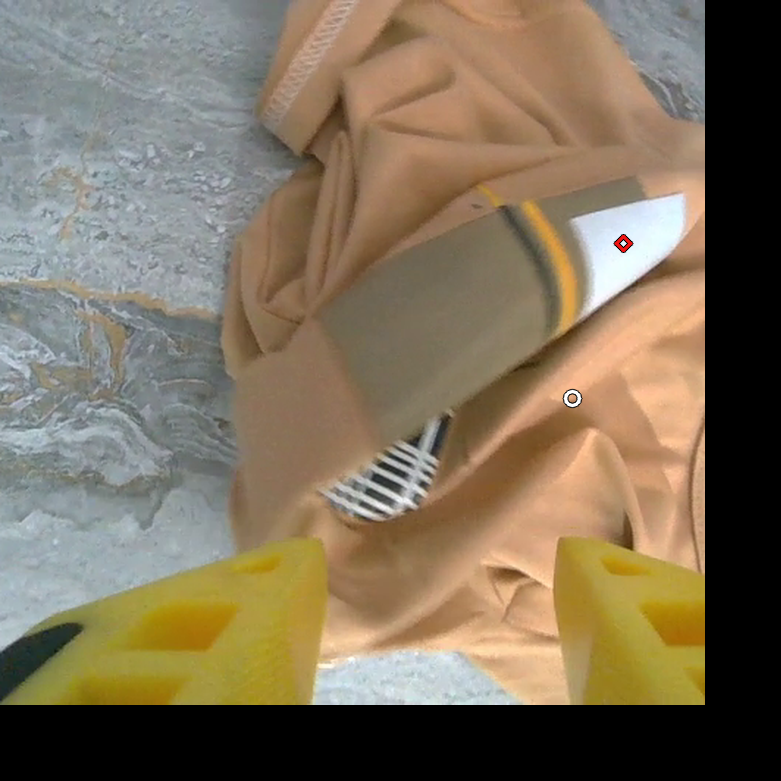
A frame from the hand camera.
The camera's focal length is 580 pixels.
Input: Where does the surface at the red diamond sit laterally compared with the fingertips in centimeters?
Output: Roughly 4.6 cm right.
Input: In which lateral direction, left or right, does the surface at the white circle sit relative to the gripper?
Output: That's right.
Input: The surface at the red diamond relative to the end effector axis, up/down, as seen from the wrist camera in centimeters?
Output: The surface at the red diamond is 3.4 cm up.
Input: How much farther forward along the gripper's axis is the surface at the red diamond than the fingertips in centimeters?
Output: 7.6 cm more.
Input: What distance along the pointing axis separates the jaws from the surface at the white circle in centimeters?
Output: Looks like 8.3 cm.
